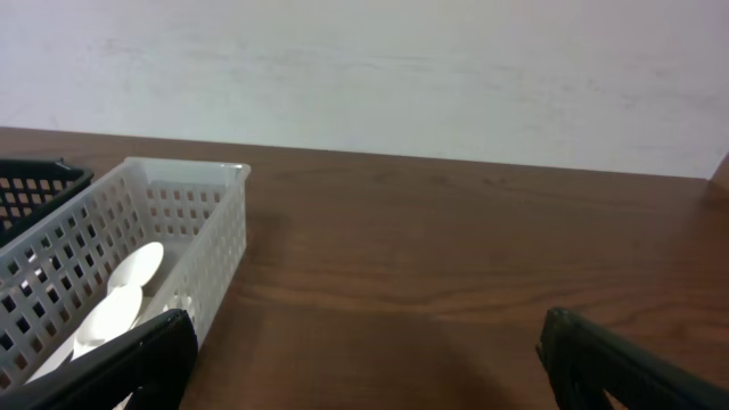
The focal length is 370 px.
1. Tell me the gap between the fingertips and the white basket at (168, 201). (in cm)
32.5 centimeters
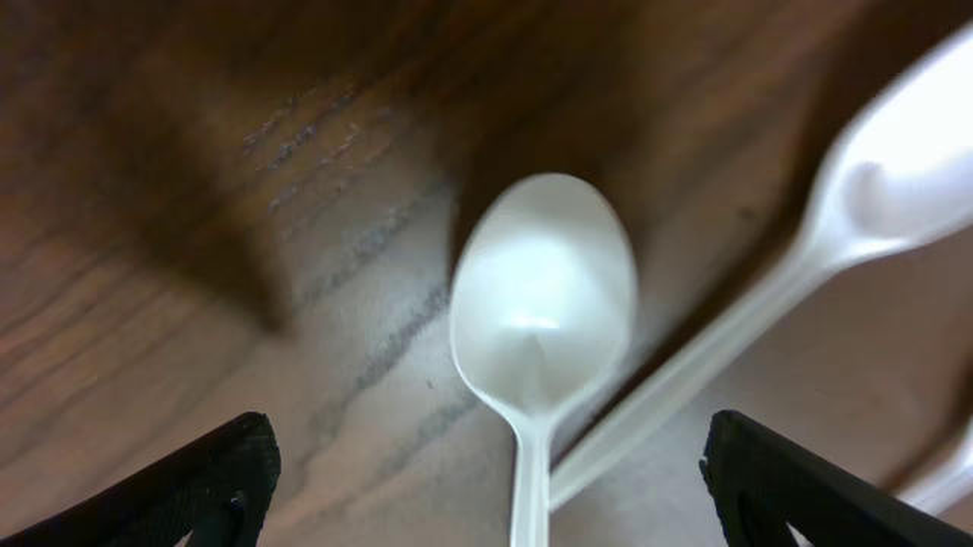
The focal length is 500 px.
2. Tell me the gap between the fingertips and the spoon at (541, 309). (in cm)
3.4 centimeters
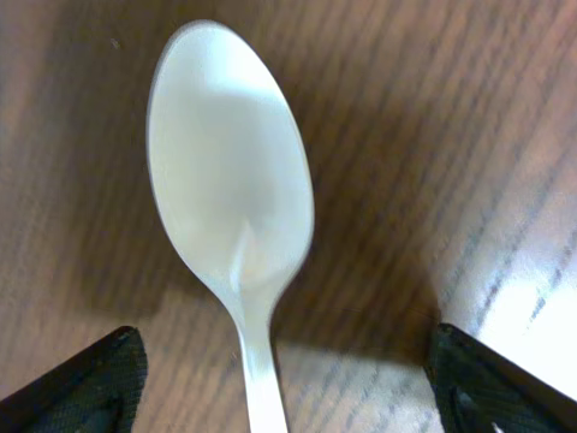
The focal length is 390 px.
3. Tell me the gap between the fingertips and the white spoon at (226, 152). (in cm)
5.2 centimeters
